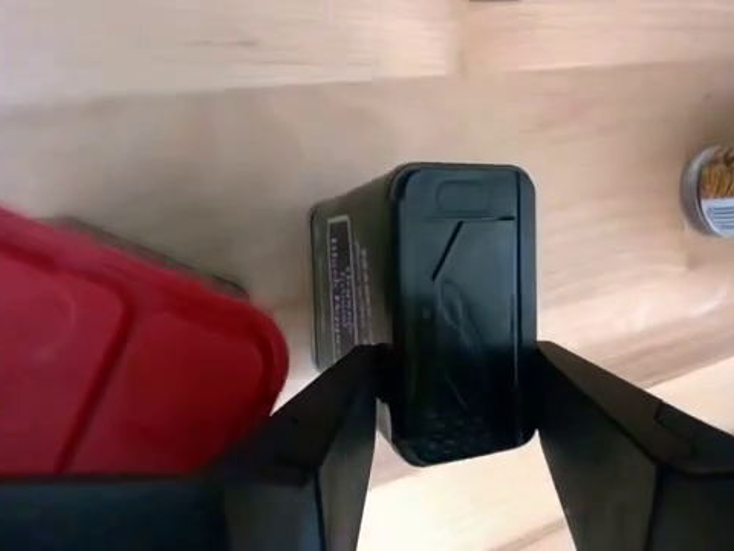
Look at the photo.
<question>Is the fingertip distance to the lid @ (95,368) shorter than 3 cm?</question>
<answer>No</answer>
